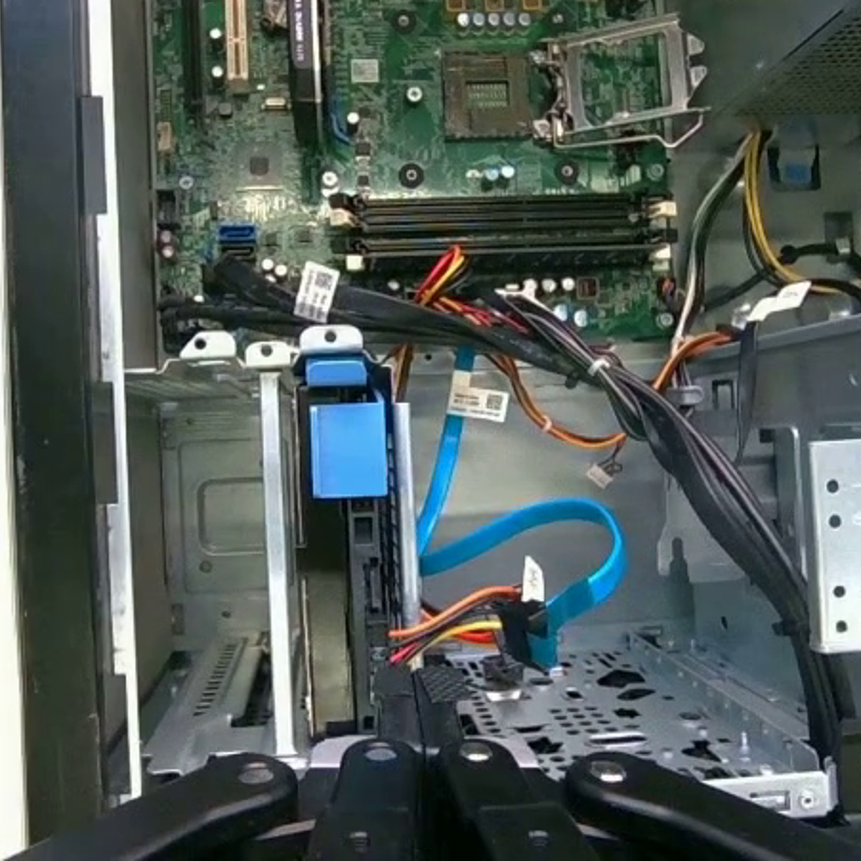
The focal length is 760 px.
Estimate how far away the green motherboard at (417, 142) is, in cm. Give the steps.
Physical size ≈ 23.4 cm
Opposite edges: (155, 142), (653, 142)
Apparent size = 653 - 155 = 498 px
Distance from the camera = focal length · physical size / apparent size = 760 · 23.4 / 498 = 35.7 cm
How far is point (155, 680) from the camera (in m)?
0.286
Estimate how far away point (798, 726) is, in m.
0.254
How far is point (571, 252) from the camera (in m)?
0.338
